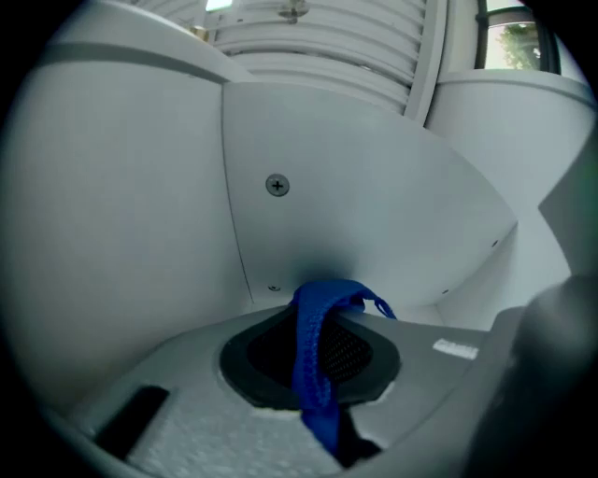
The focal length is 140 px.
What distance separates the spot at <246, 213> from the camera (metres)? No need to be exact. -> 0.09 metres.
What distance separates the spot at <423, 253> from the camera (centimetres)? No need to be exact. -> 11 centimetres, roughly.
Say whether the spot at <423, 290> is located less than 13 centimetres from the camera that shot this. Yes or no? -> No.
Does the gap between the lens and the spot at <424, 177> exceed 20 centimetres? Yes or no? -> No.
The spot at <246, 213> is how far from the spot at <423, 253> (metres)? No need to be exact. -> About 0.16 metres, straight-line.
